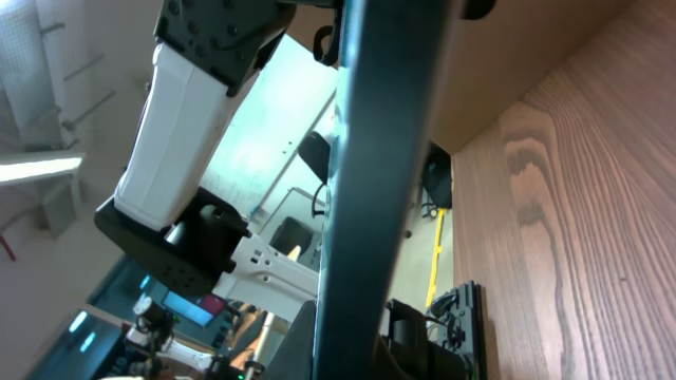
Operator: In three-dimensional space, how far apart are the spot at pixel (511, 55) and the spot at pixel (331, 109)? A rough figure will do.
Robot: Approximately 209 cm.
Operator: Pick the farther one: the spot at pixel (480, 354) or the spot at pixel (511, 55).
Robot: The spot at pixel (511, 55).
Operator: Going by depth from the camera, is the spot at pixel (443, 184) the nearer one relative to the spot at pixel (331, 109)? Answer yes or no.
Robot: Yes.
Operator: Straight-line distance, the spot at pixel (443, 184) to the spot at pixel (480, 354)? A rough figure will do.
Robot: Approximately 187 cm.
